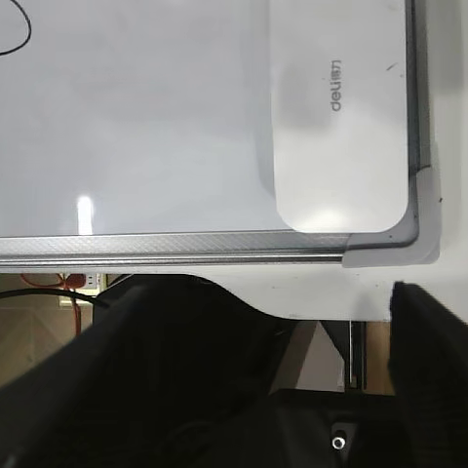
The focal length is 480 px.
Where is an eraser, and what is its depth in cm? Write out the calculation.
Pixel: (342, 128)
Edges: (271, 116), (406, 115)
Size in pixels = √((406 - 271)² + (116 - 115)²) = 135 px
Physical size ≈ 6.1 cm
Depth = focal length · physical size / size in pixels = 480 · 6.1 / 135 = 21.7 cm
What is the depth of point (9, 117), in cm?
28.7
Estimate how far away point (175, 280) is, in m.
0.291
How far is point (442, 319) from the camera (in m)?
0.097
